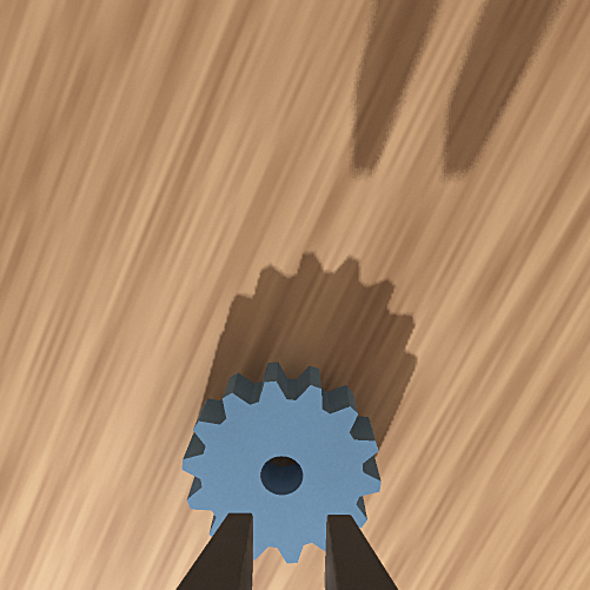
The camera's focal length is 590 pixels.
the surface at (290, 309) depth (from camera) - 14.5 cm.
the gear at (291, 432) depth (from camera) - 13.7 cm.
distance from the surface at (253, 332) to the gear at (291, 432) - 2.6 cm.
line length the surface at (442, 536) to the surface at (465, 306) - 6.3 cm.
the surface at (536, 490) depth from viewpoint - 15.4 cm.
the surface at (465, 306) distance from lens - 14.4 cm.
